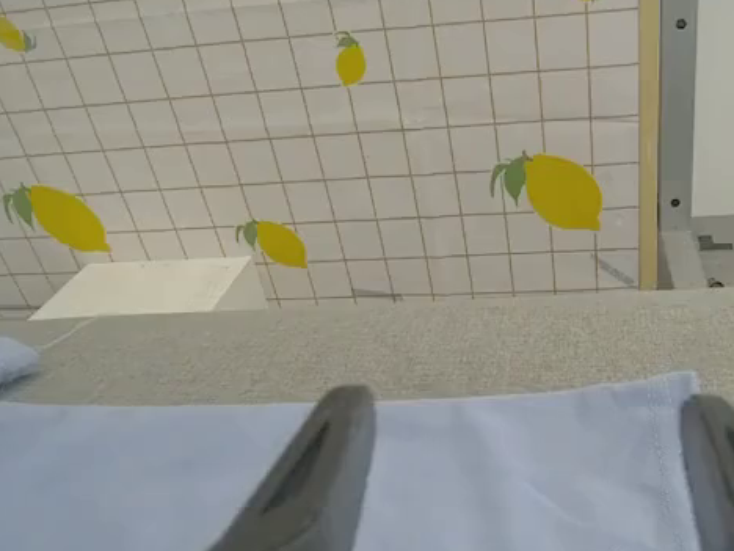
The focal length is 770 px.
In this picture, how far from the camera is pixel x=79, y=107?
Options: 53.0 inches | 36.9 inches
36.9 inches
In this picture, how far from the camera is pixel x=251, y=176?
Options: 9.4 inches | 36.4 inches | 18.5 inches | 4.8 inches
36.4 inches
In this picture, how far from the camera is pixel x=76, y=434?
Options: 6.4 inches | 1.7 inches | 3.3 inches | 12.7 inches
12.7 inches
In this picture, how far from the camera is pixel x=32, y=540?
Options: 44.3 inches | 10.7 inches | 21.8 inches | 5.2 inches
10.7 inches
